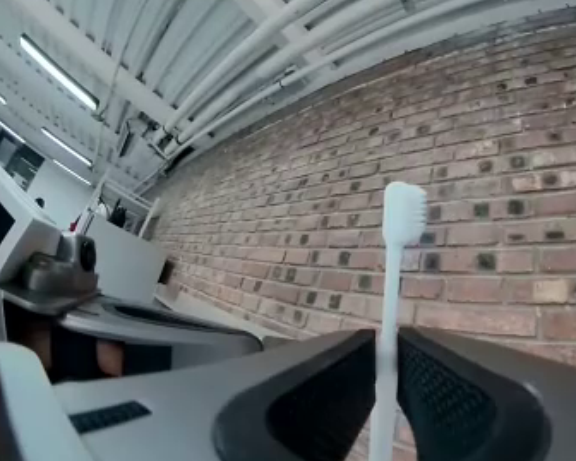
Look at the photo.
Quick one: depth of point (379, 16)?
It's about 816mm away.
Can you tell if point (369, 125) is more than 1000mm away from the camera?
no
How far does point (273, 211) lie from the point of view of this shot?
Roughly 1056mm from the viewpoint.
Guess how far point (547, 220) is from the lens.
322mm.
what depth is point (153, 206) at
Looks like 2685mm.
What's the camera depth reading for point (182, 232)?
Somewhere near 1842mm.
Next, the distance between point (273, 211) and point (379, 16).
approx 911mm
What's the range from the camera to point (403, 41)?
About 891mm.
